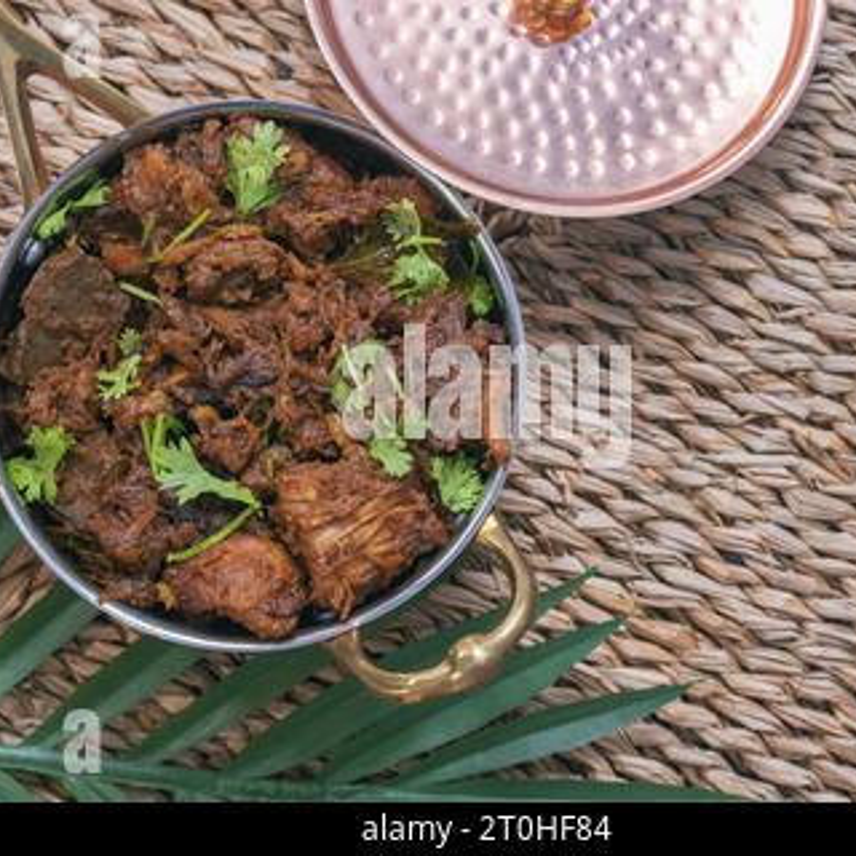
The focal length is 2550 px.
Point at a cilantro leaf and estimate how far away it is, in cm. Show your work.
Location: (185, 469)
Edges: (140, 426), (260, 506)
Size in the image = √((260 − 140)² + (506 − 426)²) = 144 px
True size ≈ 3.9 cm
Distance from the camera = focal length × true size / size in the image = 2550 × 3.9 / 144 = 69.1 cm
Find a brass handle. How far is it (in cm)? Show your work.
Location: (461, 654)
Edges: (375, 694), (536, 581)
Size in the image = √((536 − 375)² + (694 − 581)²) = 197 px
True size ≈ 5.3 cm
Distance from the camera = focal length × true size / size in the image = 2550 × 5.3 / 197 = 68.6 cm
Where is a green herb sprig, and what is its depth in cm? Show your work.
Location: (413, 255)
Edges: (399, 201), (421, 298)
Size in the image = √((421 − 399)² + (298 − 201)²) = 99 px
True size ≈ 2.7 cm
Distance from the camera = focal length × true size / size in the image = 2550 × 2.7 / 99 = 69.5 cm
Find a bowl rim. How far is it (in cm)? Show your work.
Location: (6, 292)
Edges: (209, 105), (247, 651)
Size in the image = √((247 − 209)² + (651 − 105)²) = 547 px
True size ≈ 15.0 cm
Distance from the camera = focal length × true size / size in the image = 2550 × 15.0 / 547 = 69.9 cm
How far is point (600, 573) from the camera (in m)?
0.772
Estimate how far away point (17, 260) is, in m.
0.699
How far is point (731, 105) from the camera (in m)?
0.758
